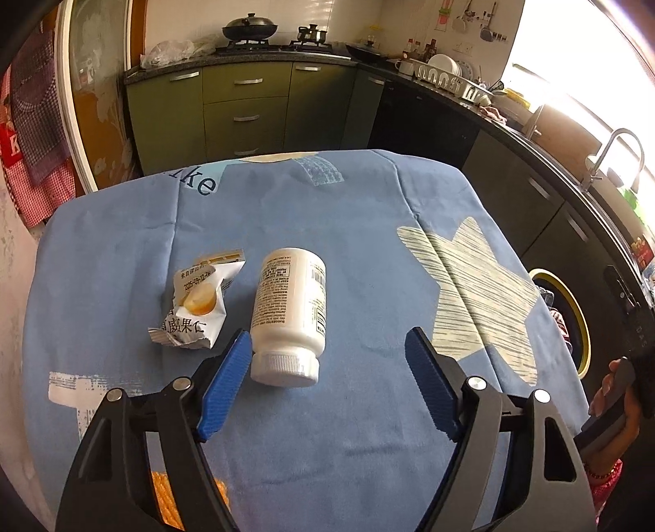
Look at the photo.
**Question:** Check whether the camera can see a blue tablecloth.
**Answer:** yep

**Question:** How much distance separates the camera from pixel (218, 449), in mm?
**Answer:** 117 mm

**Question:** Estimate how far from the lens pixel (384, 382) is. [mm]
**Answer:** 163 mm

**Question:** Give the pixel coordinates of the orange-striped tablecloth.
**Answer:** orange-striped tablecloth not found

